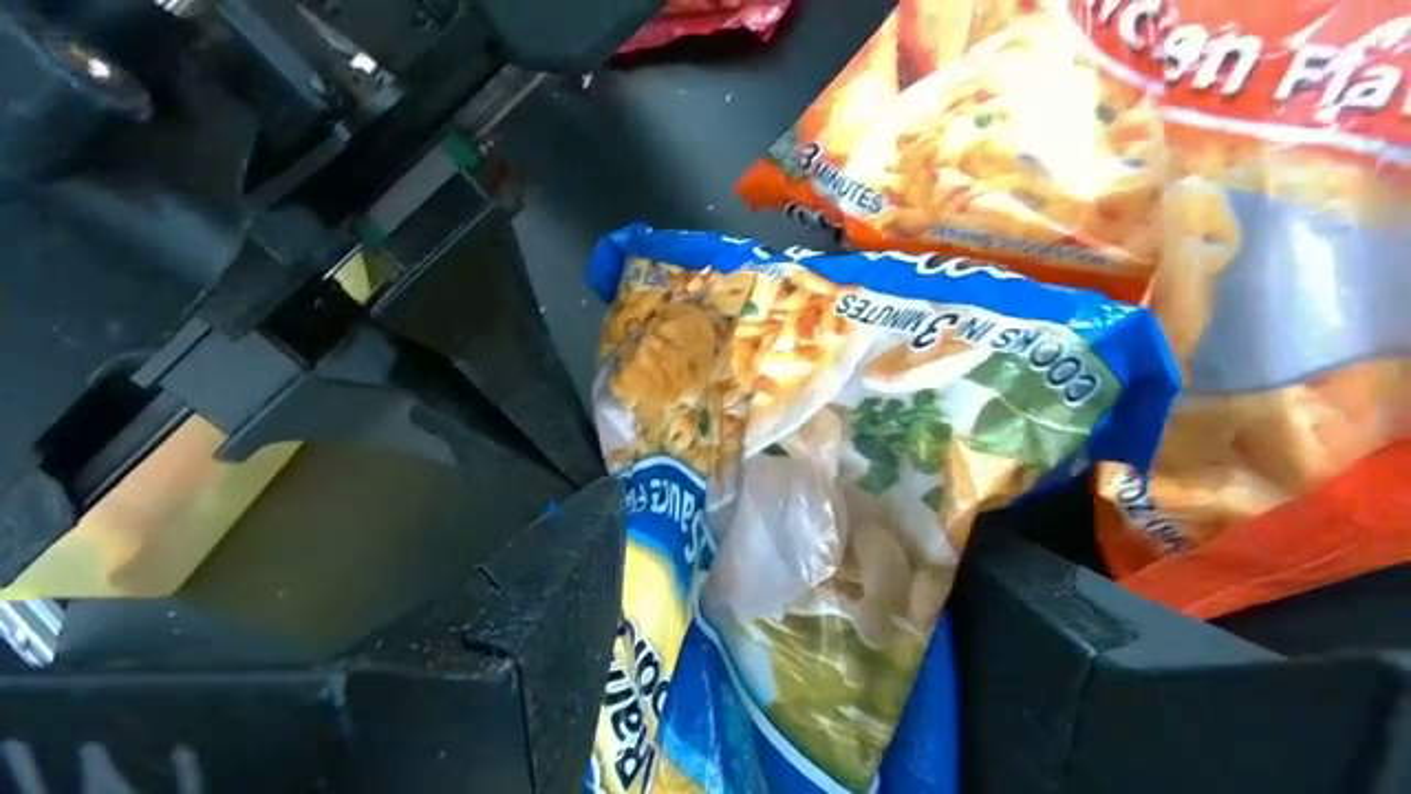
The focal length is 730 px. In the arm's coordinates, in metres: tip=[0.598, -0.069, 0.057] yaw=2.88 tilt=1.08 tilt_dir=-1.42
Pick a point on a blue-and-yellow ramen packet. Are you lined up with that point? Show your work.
Blue-and-yellow ramen packet: at (827, 477)
Spot straight below the gripper: (769, 517)
Offset right in the picture ≈ 0.018 m
Offset up in the picture ≈ -0.005 m (measured parallel to the ground, though from here the point appears above the landing spot)
Picture right, in the arm's axes = (cos(yaw), sin(yaw)) = (cos(2.88), sin(2.88)) = (-0.966, 0.259)
Picture up, in the arm's axes = (-sin(yaw), cos(yaw)) = (-0.259, -0.966)
Move = offset right * picture right + offset up * picture up = 0.018 * (-0.966, 0.259) + (-0.005) * (-0.259, -0.966) = (-0.016, 0.009) m
New position = tip + move = (0.598, -0.069) + (-0.016, 0.009) = (0.582, -0.060) m
Distance to move = sqrt((-0.016)^2 + 0.009^2) = 0.018 m
Lined up (within 0.02 m)? 0.018 < 0.02, so yes
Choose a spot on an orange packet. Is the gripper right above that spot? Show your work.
Orange packet: at (1103, 199)
Spot straight below the gripper: (769, 517)
Offset right in the picture ≈ 0.057 m
Offset up in the picture ≈ 0.034 m
Picture right, in the arm's axes = (cos(yaw), sin(yaw)) = (cos(2.88), sin(2.88)) = (-0.966, 0.259)
Picture up, in the arm's axes = (-sin(yaw), cos(yaw)) = (-0.259, -0.966)
Move = offset right * picture right + offset up * picture up = 0.057 * (-0.966, 0.259) + 0.034 * (-0.259, -0.966) = (-0.064, -0.018) m
New position = tip + move = (0.598, -0.069) + (-0.064, -0.018) = (0.534, -0.087) m
Distance to move = sqrt((-0.064)^2 + (-0.018)^2) = 0.066 m
Lined up (within 0.02 m)? 0.066 >= 0.02, so no
